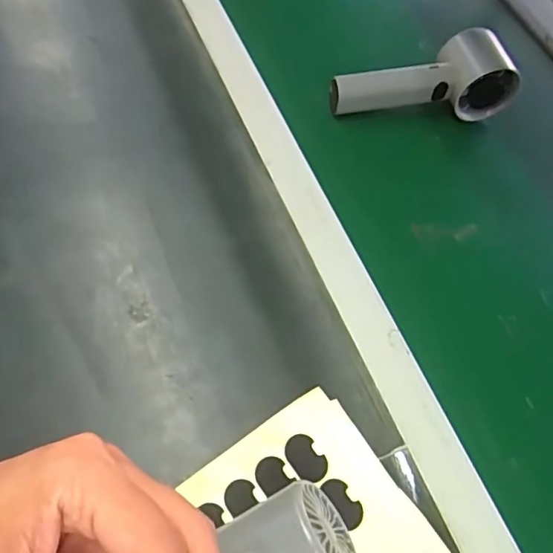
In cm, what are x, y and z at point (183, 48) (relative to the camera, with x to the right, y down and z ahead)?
(-8.4, -20.6, 49.0)

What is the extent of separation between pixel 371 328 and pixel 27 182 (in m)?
0.29

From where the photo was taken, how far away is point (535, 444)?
45.5 centimetres

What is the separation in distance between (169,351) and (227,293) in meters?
0.06

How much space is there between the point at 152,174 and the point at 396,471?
282 mm

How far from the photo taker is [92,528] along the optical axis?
0.541 ft

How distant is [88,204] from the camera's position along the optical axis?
0.42 meters

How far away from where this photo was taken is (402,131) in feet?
1.56

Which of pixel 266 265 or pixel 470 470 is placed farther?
pixel 266 265

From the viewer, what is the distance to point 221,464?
322 mm

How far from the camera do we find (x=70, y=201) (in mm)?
417

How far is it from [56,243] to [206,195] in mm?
116

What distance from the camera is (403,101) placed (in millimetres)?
469

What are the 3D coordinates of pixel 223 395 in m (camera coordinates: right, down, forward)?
(-0.035, 0.077, 0.353)

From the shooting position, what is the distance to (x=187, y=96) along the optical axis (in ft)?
1.52

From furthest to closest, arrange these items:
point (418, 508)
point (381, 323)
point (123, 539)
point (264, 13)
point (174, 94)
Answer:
point (264, 13), point (174, 94), point (381, 323), point (418, 508), point (123, 539)

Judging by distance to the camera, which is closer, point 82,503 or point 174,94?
point 82,503

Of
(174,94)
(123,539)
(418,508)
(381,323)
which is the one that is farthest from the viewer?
(174,94)

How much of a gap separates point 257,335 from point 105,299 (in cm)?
10.9

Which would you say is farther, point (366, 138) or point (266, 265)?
point (366, 138)

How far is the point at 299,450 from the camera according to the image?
0.33 metres

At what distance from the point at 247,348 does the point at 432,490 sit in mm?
145

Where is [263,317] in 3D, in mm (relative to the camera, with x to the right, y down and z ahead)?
(-9, 29, 378)
